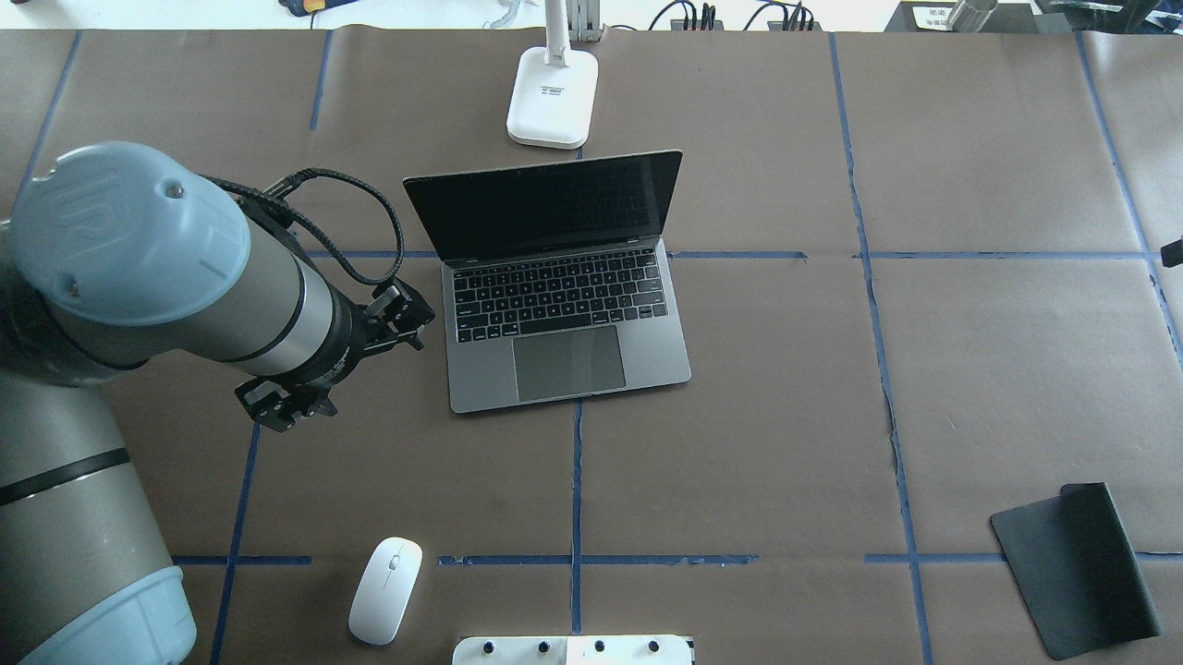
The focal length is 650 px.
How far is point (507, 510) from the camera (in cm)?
77.6
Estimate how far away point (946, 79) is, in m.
1.02
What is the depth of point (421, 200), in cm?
92.3
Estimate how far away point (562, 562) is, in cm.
75.6
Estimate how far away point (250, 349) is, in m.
0.35
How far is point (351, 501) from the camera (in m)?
0.78
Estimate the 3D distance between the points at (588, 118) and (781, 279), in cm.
37.0
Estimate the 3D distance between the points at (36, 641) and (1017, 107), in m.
1.23
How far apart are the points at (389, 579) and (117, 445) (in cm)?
46.1
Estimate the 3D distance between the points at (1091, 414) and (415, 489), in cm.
85.9
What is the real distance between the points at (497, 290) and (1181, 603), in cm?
89.6
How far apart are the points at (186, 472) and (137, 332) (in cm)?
60.4
